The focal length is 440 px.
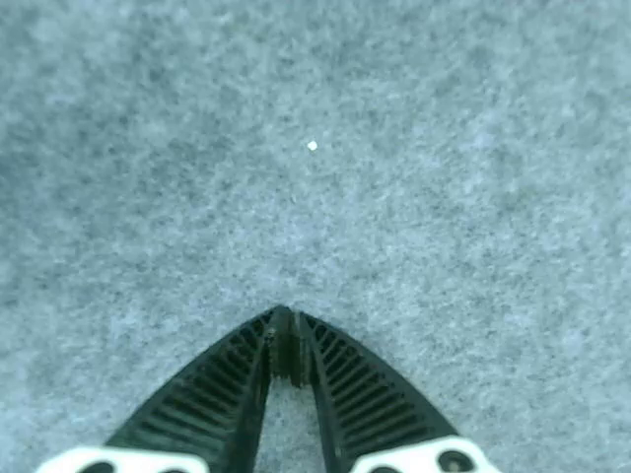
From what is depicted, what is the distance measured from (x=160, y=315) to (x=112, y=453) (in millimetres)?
63

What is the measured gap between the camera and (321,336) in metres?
0.115

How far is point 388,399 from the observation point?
92 mm

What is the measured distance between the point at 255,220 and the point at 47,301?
0.065 metres

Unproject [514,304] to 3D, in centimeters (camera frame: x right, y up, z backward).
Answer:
(5.8, -2.2, -14.1)

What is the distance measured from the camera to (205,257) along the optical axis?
13.7 cm

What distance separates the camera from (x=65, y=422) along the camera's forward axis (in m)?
0.130

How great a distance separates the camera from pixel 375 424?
0.087 meters

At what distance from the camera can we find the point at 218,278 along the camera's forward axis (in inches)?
5.41

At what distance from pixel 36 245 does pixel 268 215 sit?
0.067 m

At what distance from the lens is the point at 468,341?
5.60 inches

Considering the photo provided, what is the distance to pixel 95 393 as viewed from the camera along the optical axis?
0.435 ft

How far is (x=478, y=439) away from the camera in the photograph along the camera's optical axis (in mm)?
145

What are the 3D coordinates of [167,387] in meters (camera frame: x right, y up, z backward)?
(-0.034, -0.032, -0.094)

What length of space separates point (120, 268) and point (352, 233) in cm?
7.1

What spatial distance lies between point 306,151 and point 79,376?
0.313ft

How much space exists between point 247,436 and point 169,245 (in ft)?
0.213

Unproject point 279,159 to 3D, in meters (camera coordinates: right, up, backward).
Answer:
(-0.015, 0.024, -0.135)
